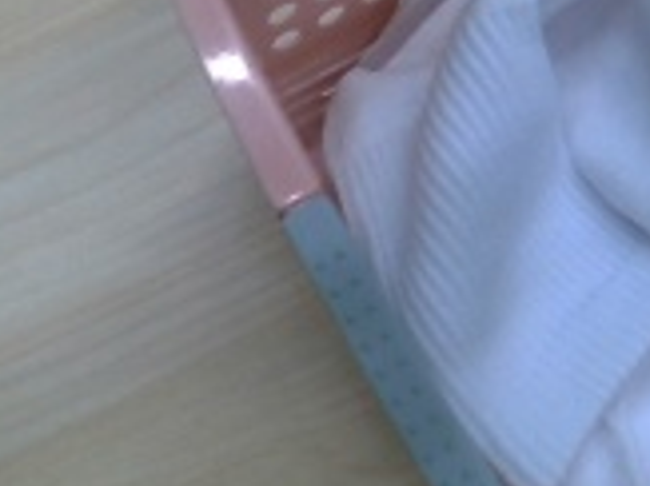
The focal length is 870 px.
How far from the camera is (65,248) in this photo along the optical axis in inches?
10.17

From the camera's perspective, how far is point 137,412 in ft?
0.820

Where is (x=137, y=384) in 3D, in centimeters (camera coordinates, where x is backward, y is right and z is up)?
(-25.1, -5.4, -4.0)

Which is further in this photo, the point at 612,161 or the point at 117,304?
the point at 117,304

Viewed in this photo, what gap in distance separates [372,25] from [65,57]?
9.8cm

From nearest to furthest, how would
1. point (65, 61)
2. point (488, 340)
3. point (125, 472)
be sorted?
1. point (488, 340)
2. point (125, 472)
3. point (65, 61)

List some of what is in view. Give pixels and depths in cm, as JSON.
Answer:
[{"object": "white cloth", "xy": [568, 276], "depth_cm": 21.2}]

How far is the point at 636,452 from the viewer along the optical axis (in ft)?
0.716

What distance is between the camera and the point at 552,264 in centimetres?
21.2

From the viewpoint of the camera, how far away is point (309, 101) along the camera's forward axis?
26.1cm

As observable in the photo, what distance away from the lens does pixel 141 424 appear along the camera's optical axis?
0.249 meters

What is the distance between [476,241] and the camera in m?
0.193

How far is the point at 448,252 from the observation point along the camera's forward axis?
0.624 feet

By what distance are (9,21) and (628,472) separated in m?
0.222

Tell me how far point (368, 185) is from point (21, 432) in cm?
12.4

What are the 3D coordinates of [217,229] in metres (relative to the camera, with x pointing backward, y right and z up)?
(-0.259, -0.033, 0.005)

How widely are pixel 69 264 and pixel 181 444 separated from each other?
0.062 metres
